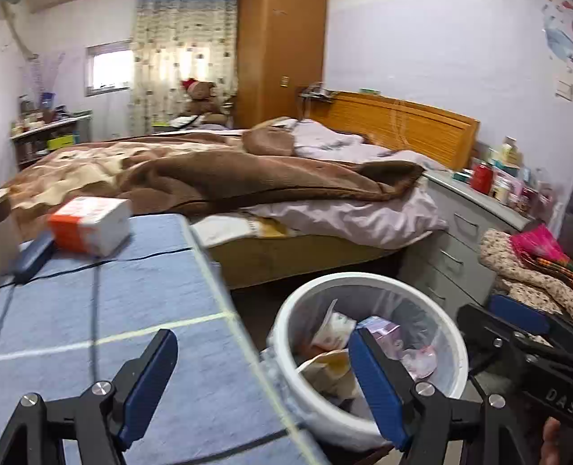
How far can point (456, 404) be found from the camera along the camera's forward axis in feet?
0.209

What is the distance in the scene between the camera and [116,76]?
6.460ft

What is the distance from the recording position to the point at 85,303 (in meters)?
0.273

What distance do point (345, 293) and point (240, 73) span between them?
2.503 metres

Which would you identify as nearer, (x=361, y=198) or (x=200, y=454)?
(x=200, y=454)

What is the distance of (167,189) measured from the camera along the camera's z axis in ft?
2.348

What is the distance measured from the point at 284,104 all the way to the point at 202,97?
0.869 m

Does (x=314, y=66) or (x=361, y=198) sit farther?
(x=314, y=66)

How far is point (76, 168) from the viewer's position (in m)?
0.719

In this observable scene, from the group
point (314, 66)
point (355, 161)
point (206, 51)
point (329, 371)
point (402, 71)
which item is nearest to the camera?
point (329, 371)

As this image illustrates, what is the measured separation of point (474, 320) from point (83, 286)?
42.6cm

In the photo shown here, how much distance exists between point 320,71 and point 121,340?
7.713ft

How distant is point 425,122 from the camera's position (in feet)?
3.869

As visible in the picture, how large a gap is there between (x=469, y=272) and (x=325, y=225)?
1.645 ft

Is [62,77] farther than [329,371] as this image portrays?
Yes

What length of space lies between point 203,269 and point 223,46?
8.674ft

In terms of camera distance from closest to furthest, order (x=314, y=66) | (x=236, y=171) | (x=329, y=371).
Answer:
1. (x=329, y=371)
2. (x=236, y=171)
3. (x=314, y=66)

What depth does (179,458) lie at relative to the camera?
0.480 feet

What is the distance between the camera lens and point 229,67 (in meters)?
2.291

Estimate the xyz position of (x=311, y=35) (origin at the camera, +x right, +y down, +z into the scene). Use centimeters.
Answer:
(24.4, -162.1, 183.0)

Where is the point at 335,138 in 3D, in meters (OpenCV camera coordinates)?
(0.292, -0.550, 1.525)

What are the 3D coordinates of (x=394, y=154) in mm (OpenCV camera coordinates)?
(498, -366, 1172)

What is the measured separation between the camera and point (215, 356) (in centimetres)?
24.4
